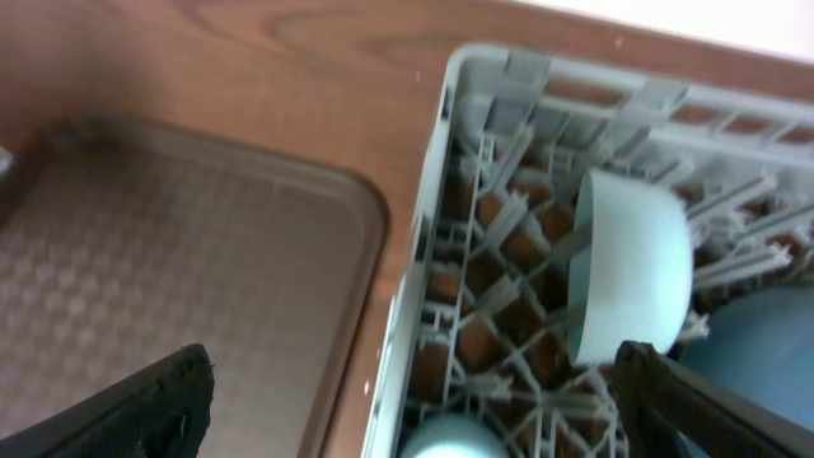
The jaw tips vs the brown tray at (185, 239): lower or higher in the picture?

Lower.

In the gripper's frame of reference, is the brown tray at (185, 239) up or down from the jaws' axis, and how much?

7.1 cm down.

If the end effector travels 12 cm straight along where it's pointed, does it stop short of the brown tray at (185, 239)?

Yep.

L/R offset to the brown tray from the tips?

17.2 cm left.

